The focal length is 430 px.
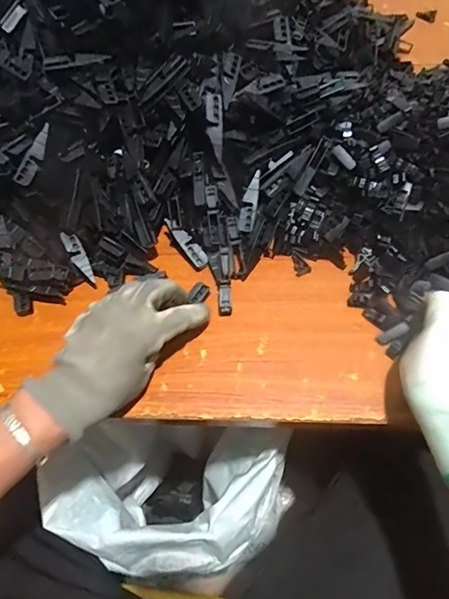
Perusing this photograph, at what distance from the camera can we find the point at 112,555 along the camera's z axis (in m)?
0.462

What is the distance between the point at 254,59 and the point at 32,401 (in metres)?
0.403

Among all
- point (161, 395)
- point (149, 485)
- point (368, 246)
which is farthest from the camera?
point (149, 485)

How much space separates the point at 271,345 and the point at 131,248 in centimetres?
18.1

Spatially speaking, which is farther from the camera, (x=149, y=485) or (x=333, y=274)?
(x=149, y=485)

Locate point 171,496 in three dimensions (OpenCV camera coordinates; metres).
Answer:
(-0.104, 0.386, 0.842)

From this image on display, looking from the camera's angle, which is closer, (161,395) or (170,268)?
(161,395)

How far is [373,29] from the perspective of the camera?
575mm

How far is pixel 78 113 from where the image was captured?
0.440 metres

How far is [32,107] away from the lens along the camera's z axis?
0.422 meters

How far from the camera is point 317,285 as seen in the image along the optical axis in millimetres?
460

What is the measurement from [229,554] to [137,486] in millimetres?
340

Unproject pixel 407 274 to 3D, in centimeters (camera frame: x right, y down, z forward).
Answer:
(18.7, -2.5, 43.8)

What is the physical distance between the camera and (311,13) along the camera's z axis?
1.709ft

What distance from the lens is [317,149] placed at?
0.467 m

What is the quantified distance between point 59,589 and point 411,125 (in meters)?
0.635

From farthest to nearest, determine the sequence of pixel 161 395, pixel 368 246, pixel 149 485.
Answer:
pixel 149 485 > pixel 368 246 > pixel 161 395

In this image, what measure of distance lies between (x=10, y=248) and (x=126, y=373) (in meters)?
0.221

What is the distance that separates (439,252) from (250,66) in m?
0.275

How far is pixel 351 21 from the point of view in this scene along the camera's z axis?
551 millimetres

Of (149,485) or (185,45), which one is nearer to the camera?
(185,45)

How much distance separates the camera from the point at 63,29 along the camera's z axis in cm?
43.5

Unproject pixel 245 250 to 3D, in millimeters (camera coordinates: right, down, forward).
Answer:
(22, -52, 461)
